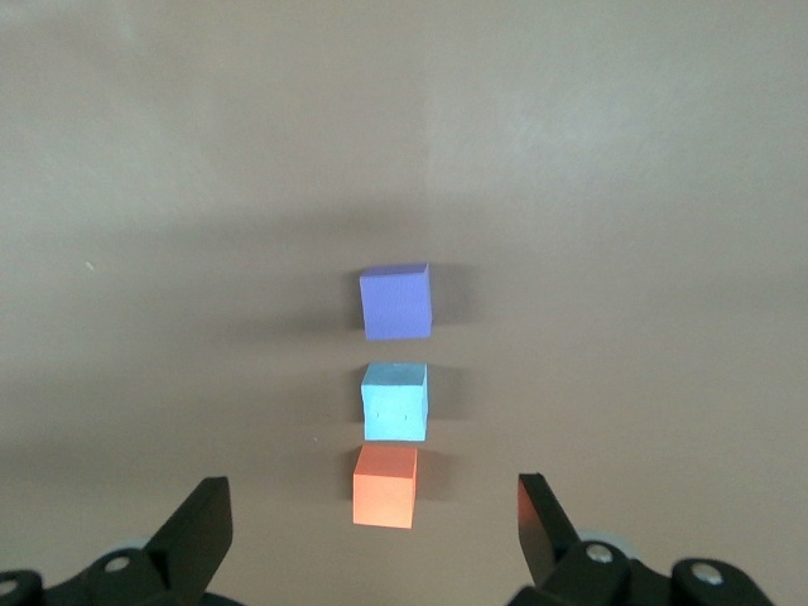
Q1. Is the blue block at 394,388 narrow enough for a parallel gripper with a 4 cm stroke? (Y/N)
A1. N.

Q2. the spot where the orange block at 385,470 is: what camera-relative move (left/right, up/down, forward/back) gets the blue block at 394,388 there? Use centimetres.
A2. Left 1.0 cm; down 9.3 cm; forward 3.7 cm.

